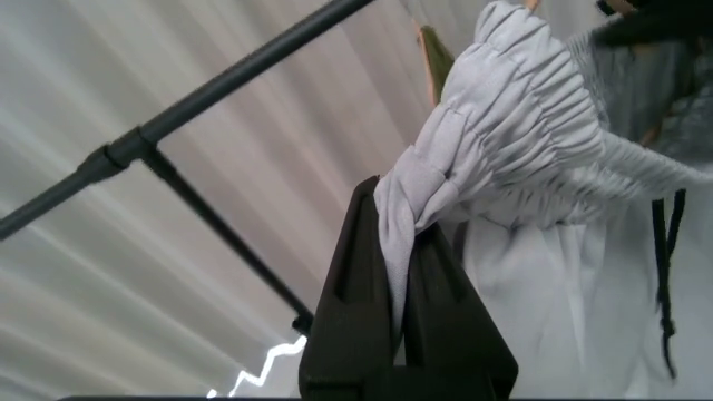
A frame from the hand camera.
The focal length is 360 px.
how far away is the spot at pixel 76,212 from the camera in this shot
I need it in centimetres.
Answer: 101.2
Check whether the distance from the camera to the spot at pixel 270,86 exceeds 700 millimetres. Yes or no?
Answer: yes
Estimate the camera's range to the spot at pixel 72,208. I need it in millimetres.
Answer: 1002
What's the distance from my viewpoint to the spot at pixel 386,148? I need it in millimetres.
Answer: 1190
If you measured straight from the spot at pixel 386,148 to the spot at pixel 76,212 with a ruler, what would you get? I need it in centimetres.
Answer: 93.5
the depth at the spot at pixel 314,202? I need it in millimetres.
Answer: 1249
